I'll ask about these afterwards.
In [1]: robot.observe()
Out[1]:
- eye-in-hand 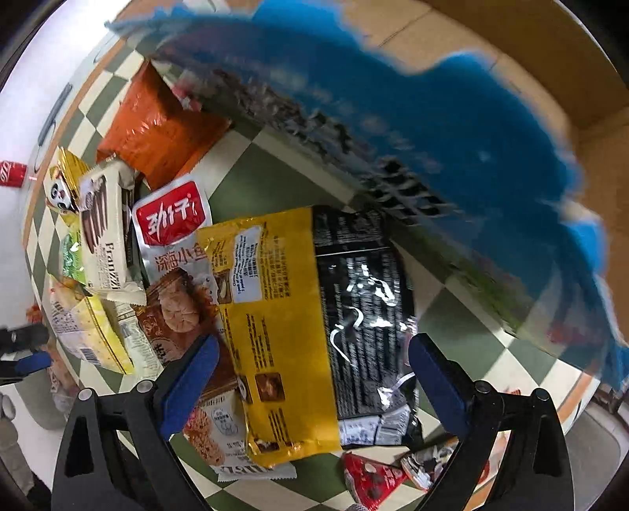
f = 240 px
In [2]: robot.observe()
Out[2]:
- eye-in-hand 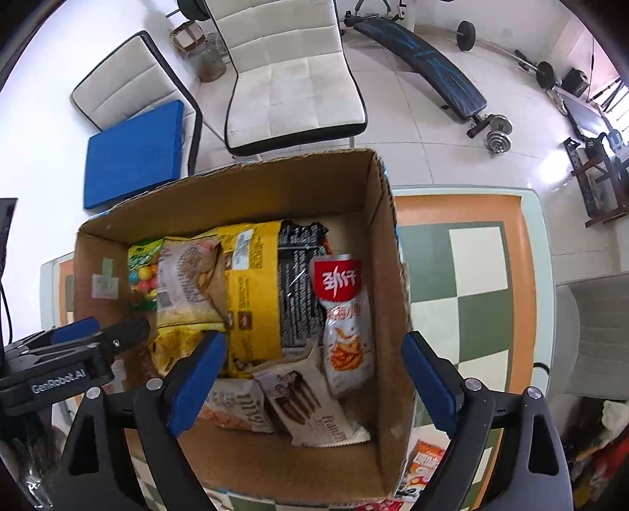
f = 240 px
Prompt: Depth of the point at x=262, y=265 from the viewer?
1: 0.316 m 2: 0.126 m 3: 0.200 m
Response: 3: 0.200 m

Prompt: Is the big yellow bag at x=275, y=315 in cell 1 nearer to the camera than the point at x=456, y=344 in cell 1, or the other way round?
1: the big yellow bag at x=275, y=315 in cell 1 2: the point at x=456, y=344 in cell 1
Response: 1: the big yellow bag at x=275, y=315 in cell 1

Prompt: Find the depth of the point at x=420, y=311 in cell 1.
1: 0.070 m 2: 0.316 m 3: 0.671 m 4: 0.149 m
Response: 4: 0.149 m

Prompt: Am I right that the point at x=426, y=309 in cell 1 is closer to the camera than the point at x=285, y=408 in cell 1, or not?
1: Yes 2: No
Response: 2: No

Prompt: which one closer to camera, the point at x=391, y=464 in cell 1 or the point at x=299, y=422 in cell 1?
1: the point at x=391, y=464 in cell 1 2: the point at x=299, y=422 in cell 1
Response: 2: the point at x=299, y=422 in cell 1

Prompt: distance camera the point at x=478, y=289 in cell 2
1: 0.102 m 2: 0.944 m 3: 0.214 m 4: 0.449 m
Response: 3: 0.214 m

